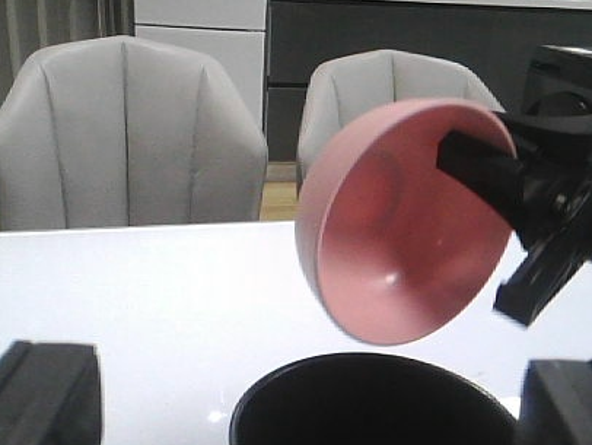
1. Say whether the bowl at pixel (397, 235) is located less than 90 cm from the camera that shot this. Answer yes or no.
Yes
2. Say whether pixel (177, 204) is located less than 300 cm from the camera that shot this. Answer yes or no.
Yes
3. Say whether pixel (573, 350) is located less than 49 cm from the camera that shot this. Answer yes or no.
No
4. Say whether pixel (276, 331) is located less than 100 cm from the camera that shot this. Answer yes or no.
Yes
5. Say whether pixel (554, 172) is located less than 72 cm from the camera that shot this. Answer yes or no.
Yes
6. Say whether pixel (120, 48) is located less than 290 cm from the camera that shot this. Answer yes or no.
Yes
